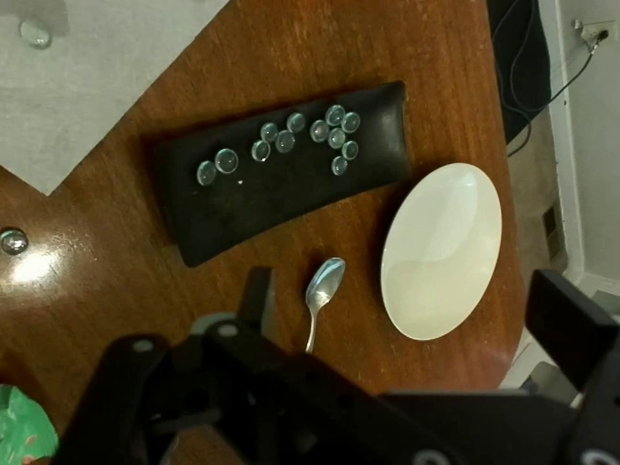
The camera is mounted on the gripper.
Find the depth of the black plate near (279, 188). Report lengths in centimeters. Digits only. 43.4
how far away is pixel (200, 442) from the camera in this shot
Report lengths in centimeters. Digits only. 45.6
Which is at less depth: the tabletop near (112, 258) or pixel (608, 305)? tabletop near (112, 258)
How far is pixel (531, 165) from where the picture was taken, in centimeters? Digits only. 212.9
